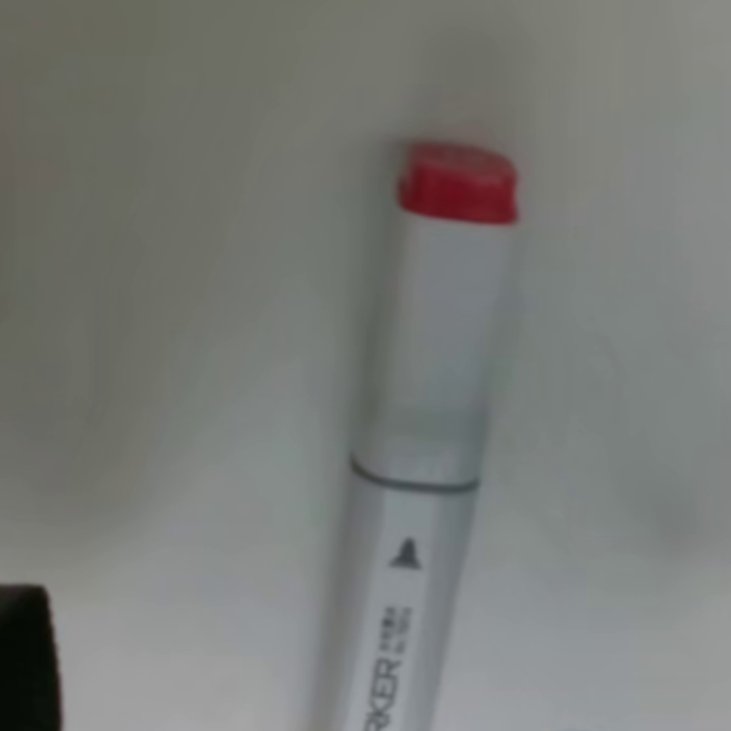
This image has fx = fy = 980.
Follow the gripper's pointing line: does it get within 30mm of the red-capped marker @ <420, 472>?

yes

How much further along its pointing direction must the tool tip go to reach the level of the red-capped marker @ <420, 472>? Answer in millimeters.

14mm

